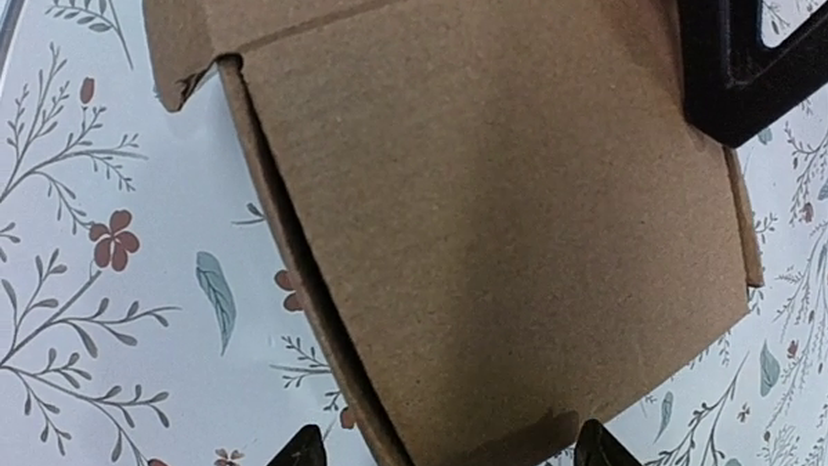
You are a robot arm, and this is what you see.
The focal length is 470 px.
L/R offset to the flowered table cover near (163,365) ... Left: 0.090 meters
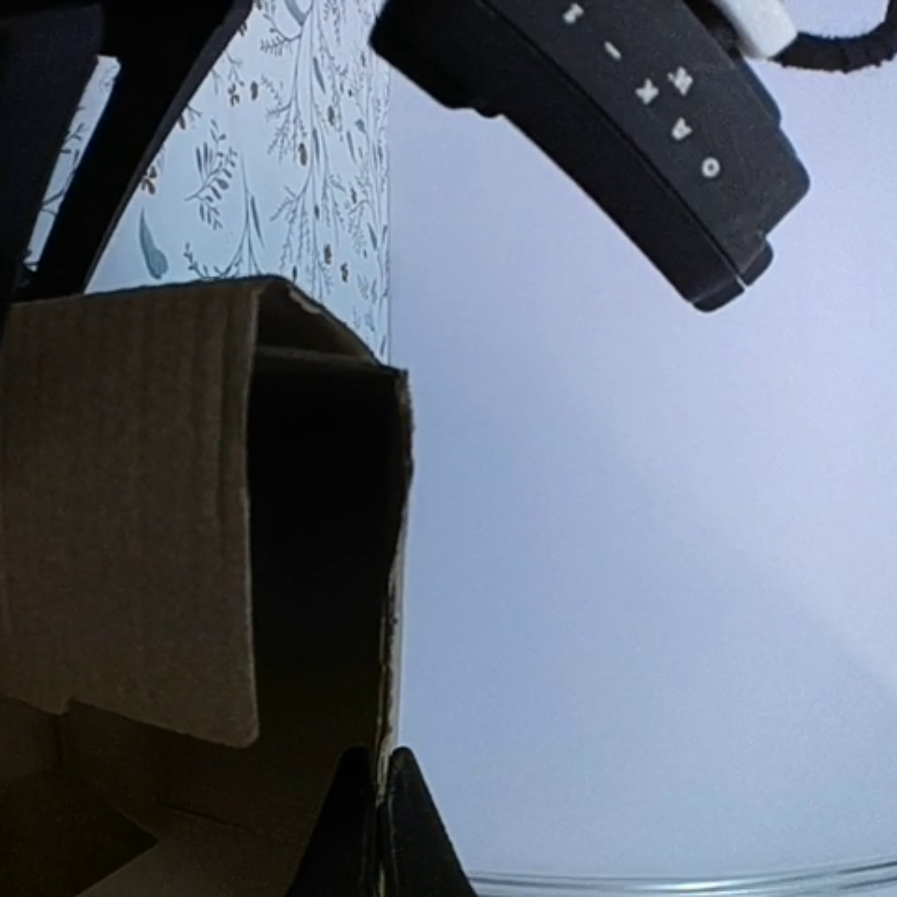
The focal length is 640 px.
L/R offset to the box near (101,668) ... Left: 0.036 meters
